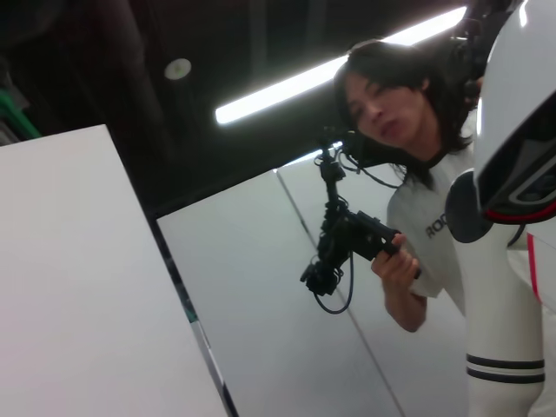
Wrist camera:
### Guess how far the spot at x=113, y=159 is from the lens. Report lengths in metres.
1.02

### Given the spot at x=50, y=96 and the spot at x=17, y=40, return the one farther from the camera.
spot at x=50, y=96

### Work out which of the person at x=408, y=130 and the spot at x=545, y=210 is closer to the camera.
spot at x=545, y=210

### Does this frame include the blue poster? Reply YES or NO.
NO

